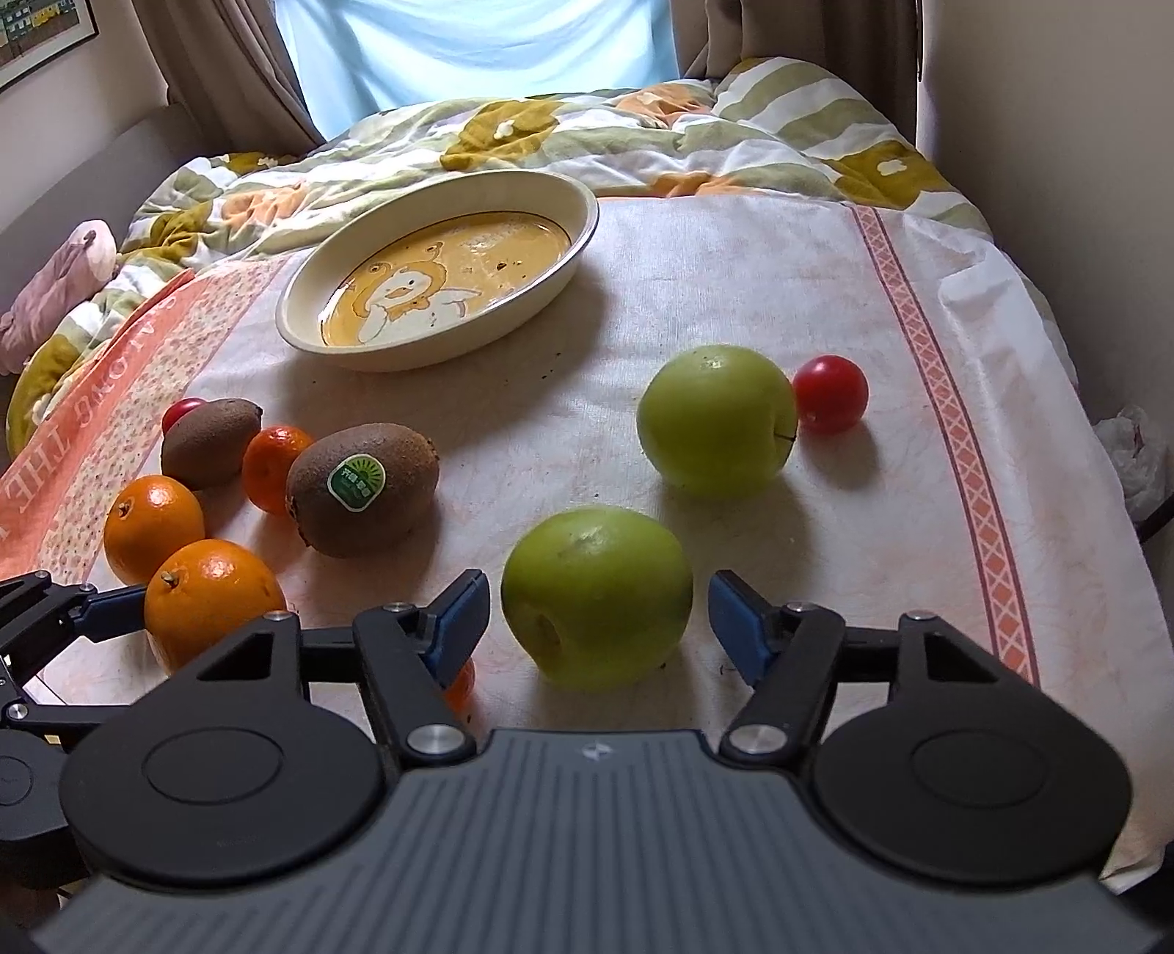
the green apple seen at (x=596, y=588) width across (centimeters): 5
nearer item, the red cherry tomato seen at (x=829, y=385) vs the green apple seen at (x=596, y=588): green apple
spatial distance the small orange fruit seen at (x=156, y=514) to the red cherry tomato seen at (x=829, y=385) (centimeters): 29
